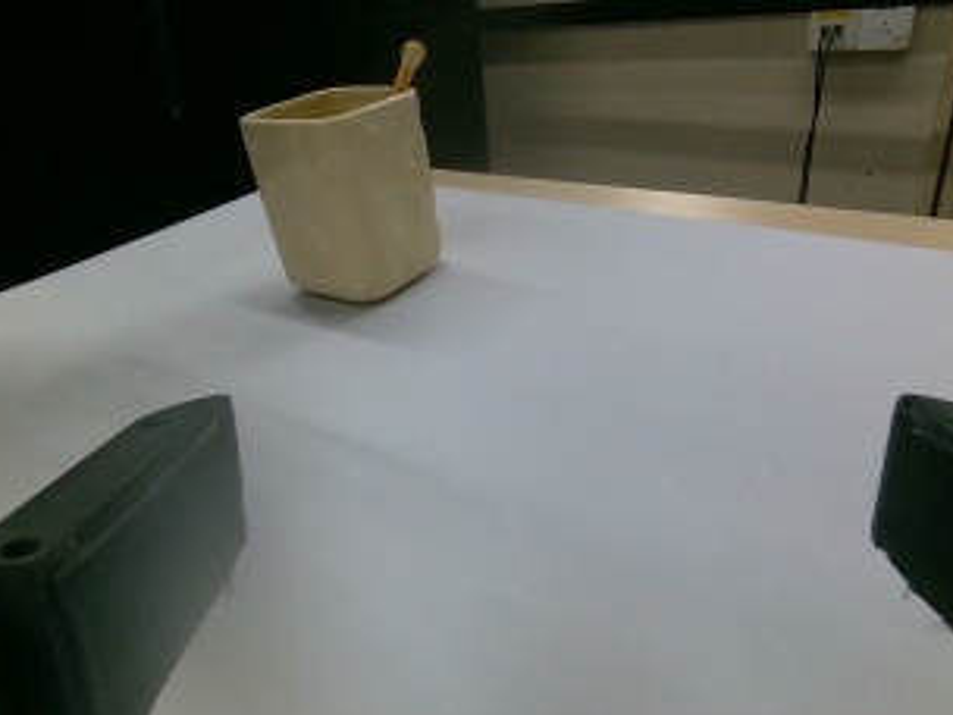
How wide is the cup from the gripper's point of view?
A. 6.0 cm
B. 3.6 cm
C. 10.0 cm
D. 16.5 cm
C. 10.0 cm
The cup is how far from the camera?
A. 67.7 cm
B. 35.3 cm
C. 18.4 cm
B. 35.3 cm
